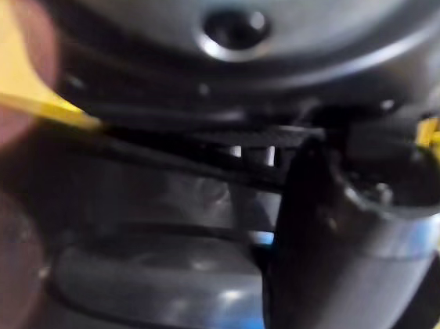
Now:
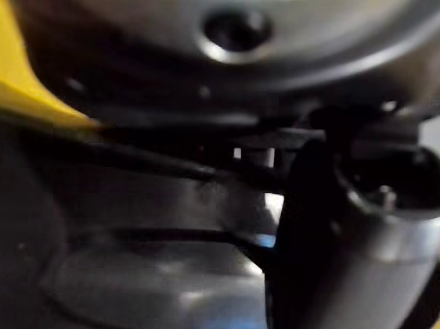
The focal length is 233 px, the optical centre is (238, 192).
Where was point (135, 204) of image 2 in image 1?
moved
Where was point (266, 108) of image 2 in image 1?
on the gripper
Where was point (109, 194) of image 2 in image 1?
moved
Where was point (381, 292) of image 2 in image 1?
moved
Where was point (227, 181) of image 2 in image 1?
moved
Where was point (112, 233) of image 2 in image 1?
moved
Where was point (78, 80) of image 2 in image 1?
on the gripper
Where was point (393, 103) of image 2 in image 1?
on the gripper
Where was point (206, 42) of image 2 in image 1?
moved
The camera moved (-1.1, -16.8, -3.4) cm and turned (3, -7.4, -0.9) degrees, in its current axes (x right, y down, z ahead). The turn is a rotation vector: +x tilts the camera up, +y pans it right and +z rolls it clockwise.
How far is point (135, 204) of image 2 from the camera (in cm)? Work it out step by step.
In image 1: it moved, so can't triangulate
Depth ~ 10.9 cm
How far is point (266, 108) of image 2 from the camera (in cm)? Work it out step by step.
In image 1: it moves with the camera, so can't triangulate
Depth ~ 5.4 cm
